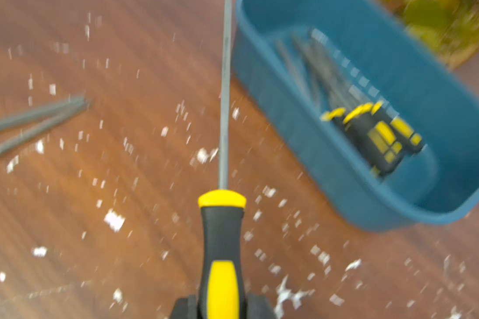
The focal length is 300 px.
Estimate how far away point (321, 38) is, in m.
0.353
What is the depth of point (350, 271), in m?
0.245
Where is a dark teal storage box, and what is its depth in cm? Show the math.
Position in the image: (439, 182)
Opposite edges: (299, 159), (414, 40)
Size in the image = sqrt((414 - 299)^2 + (159 - 40)^2) = 165 px
Physical size ≈ 16.4 cm
Distance = focal length * physical size / size in the image = 300 * 16.4 / 165 = 29.8 cm
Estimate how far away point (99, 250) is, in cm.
21.5
